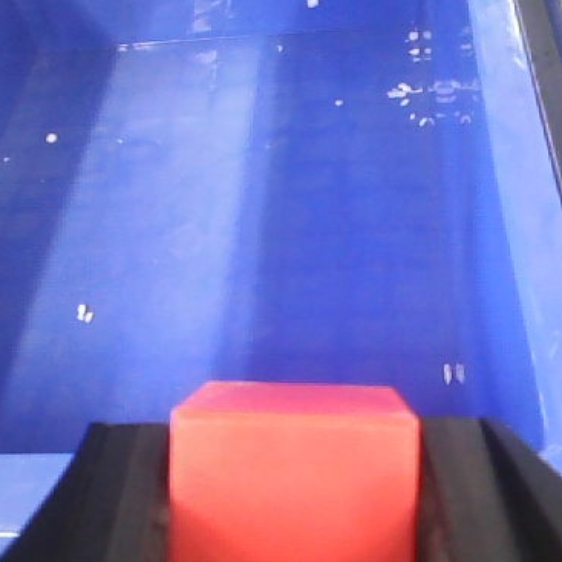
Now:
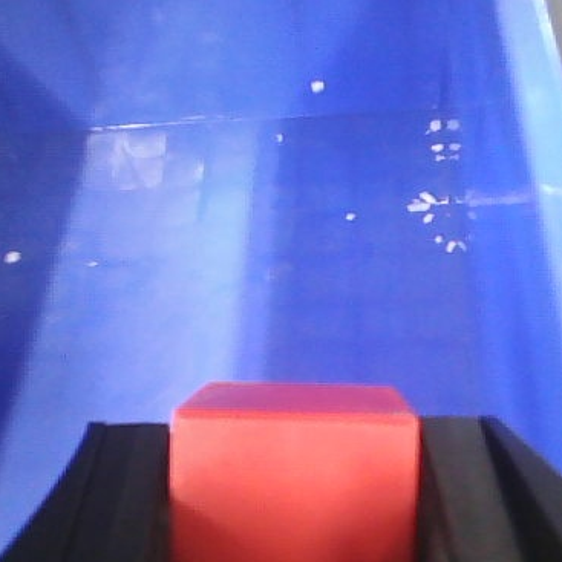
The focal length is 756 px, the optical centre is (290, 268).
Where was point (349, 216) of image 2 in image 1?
[338, 102]
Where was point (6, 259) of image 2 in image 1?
[45, 139]
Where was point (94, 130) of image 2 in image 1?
[121, 46]
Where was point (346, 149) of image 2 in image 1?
[337, 55]
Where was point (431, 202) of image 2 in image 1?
[407, 91]
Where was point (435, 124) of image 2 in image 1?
[413, 35]
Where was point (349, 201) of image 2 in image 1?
[338, 91]
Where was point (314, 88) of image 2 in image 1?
[309, 3]
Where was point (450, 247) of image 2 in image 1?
[422, 122]
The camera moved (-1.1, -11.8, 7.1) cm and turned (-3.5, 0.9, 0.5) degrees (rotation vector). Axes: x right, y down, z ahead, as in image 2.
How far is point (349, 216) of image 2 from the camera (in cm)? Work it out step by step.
Match in image 1: (338, 102)
Lens distortion: small
With the camera's turn undone = (338, 102) rotated by (3.5, -0.9, -0.5) degrees = (325, 53)
Parallax in y = 53 - 216 = -163 px
Pixels from centre = 53 - 268 = -215 px
Depth = (focal length * move down - pixels from centre * move ahead) / parallax = (756 * (-11.8) - (-215) * 7.1) / (-163) = (-8920.8 - (-1526.5)) / (-163) = -7394.3 / (-163) = 45.4 cm
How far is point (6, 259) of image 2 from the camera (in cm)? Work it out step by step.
Match in image 1: (45, 139)
Lens distortion: small
With the camera's turn undone = (45, 139) rotated by (3.5, -0.9, -0.5) degrees = (27, 92)
Parallax in y = 92 - 259 = -167 px
Pixels from centre = 92 - 268 = -176 px
Depth = (focal length * move down - pixels from centre * move ahead) / parallax = (756 * (-11.8) - (-176) * 7.1) / (-167) = (-8920.8 - (-1249.6)) / (-167) = -7671.2 / (-167) = 45.9 cm
